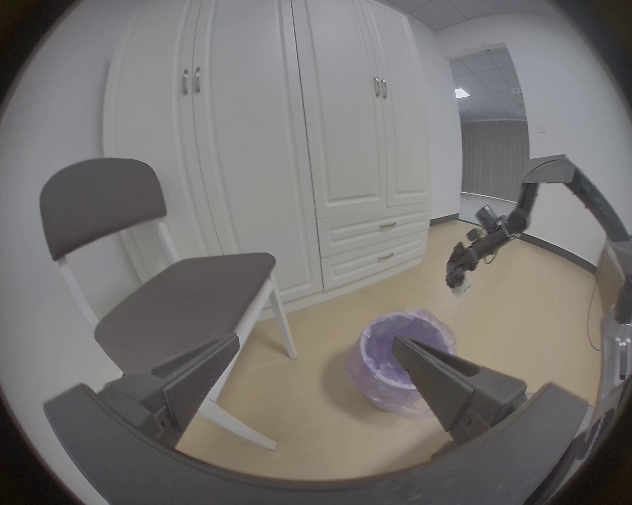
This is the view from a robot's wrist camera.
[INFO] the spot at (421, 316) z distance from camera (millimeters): 410
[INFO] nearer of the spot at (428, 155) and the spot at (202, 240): spot at (202, 240)
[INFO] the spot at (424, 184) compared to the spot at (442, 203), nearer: spot at (424, 184)
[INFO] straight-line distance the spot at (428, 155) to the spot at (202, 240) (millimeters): 1238
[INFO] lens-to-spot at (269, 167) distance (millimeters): 570
